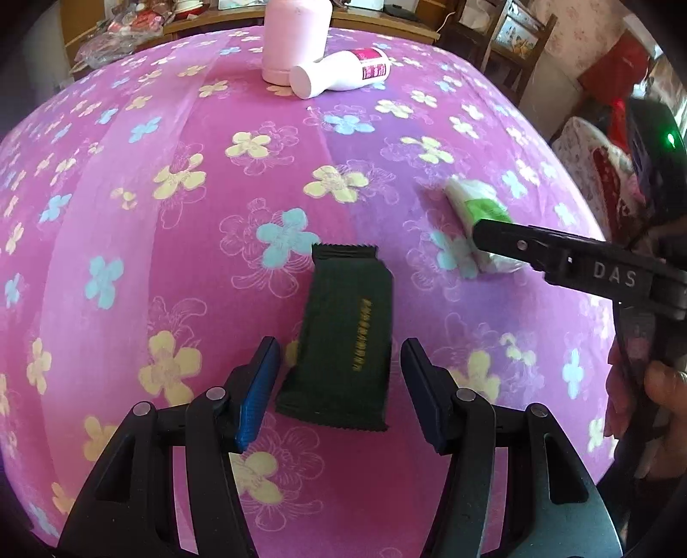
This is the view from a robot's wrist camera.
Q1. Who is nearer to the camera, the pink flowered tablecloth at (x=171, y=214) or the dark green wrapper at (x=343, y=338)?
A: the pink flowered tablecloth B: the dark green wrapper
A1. B: the dark green wrapper

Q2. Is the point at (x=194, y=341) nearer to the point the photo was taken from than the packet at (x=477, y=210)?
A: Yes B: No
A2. A: Yes

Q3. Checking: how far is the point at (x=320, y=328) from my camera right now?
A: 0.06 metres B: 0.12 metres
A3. B: 0.12 metres

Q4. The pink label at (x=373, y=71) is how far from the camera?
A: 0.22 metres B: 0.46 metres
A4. A: 0.22 metres

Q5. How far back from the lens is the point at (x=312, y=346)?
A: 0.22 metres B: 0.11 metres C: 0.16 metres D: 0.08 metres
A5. B: 0.11 metres

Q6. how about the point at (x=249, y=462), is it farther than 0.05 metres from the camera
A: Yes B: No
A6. A: Yes

